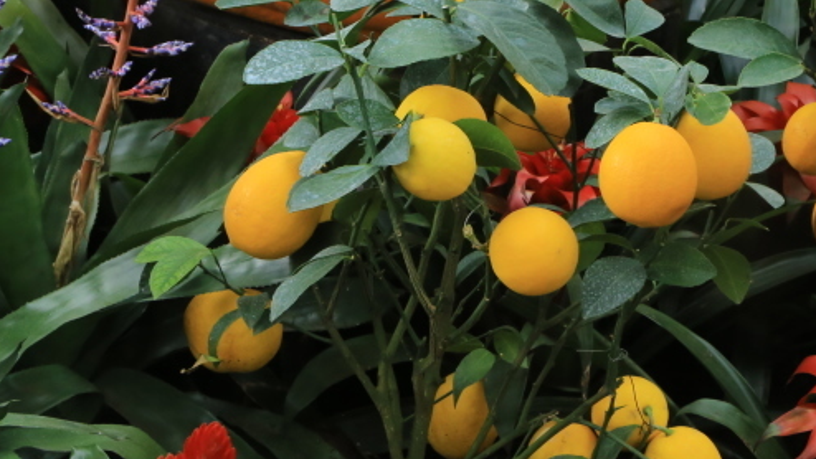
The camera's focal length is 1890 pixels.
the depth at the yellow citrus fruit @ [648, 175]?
941 millimeters

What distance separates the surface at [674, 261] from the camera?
1031 millimeters

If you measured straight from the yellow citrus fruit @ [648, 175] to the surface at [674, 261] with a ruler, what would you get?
108 millimeters

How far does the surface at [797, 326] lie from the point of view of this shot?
1368 millimeters

